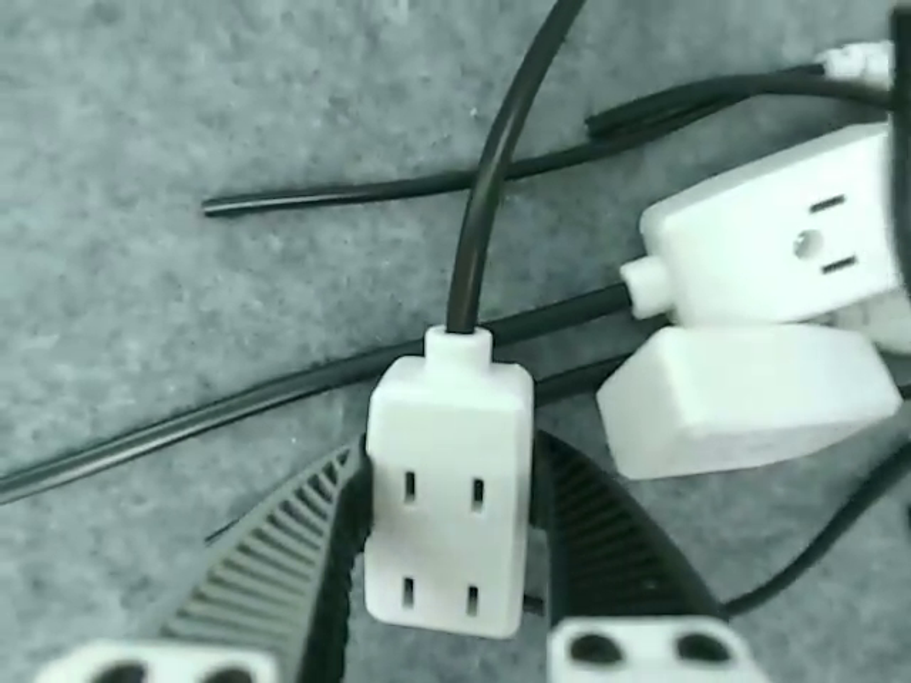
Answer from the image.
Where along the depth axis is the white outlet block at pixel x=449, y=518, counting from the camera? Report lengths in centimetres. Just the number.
11.0
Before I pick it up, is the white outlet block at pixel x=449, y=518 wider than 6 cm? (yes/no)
no
